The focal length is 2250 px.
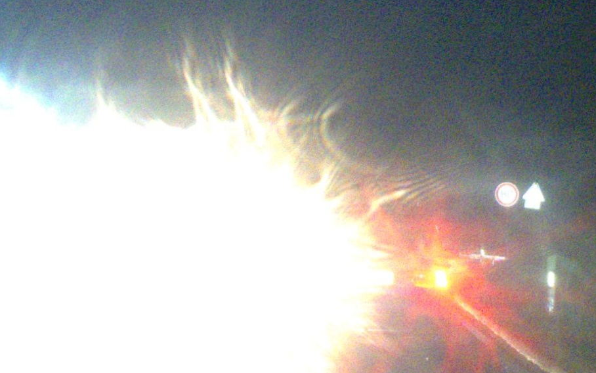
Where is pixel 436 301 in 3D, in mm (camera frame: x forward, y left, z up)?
(22561, -1386, -1142)

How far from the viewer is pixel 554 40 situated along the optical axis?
185 ft

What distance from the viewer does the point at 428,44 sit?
56469 mm

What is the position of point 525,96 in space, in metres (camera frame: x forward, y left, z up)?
(56.45, -5.73, 2.25)

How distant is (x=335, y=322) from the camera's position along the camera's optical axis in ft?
74.0

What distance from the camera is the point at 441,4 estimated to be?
56.5 m

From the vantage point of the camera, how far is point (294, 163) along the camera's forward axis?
22.6 m

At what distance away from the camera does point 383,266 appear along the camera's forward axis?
22513 mm

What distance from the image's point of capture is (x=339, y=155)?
22571 mm

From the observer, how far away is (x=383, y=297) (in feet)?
73.8

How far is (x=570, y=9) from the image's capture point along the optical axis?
51195 millimetres
